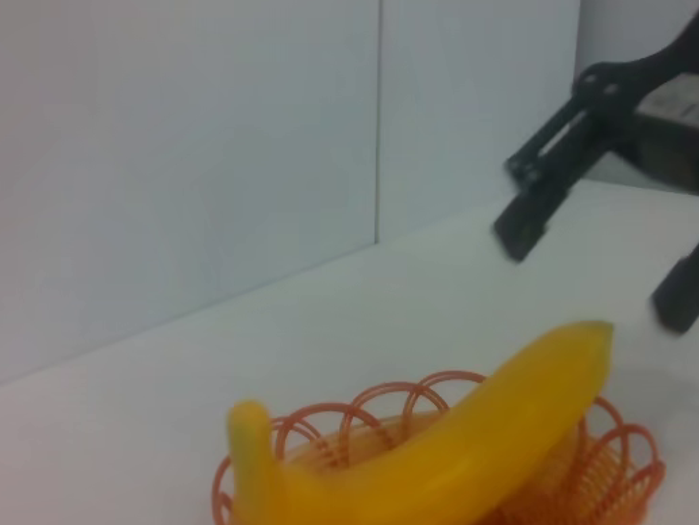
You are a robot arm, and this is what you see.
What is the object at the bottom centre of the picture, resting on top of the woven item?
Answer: A yellow banana
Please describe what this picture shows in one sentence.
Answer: A yellow banana lies in an orange woven basket on a white surface in front of pale panels, with the dark fingers of a gripper visible at the right.
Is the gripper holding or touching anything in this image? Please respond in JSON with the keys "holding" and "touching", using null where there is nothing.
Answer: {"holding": null, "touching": null}
Point (415, 301) and the white wall at pixel (160, 134): distance?
Answer: around 21.9 cm
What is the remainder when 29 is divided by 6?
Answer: Five
